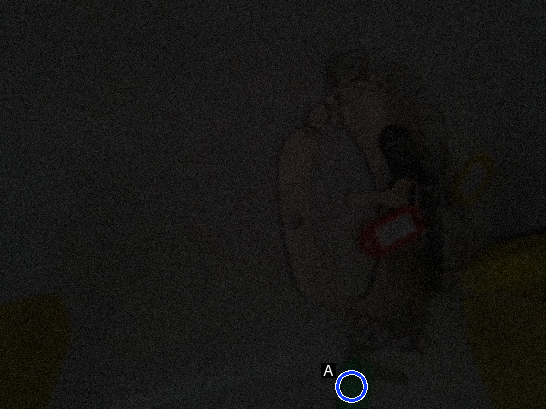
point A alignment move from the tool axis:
5.6cm to the right; 16.3cm down
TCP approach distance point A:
9.7cm
